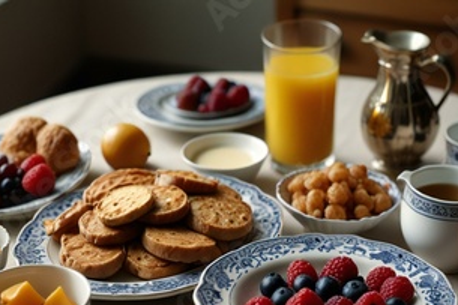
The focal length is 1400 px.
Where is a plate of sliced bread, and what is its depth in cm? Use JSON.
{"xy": [149, 229], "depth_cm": 122.8}
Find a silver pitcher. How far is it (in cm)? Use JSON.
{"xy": [401, 99], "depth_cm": 140.9}
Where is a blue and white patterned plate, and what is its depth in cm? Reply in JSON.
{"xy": [126, 281], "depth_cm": 120.7}
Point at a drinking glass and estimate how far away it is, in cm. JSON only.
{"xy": [301, 92], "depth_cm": 142.9}
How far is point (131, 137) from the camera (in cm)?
141.4
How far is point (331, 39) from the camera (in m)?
1.451
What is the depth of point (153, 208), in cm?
124.1
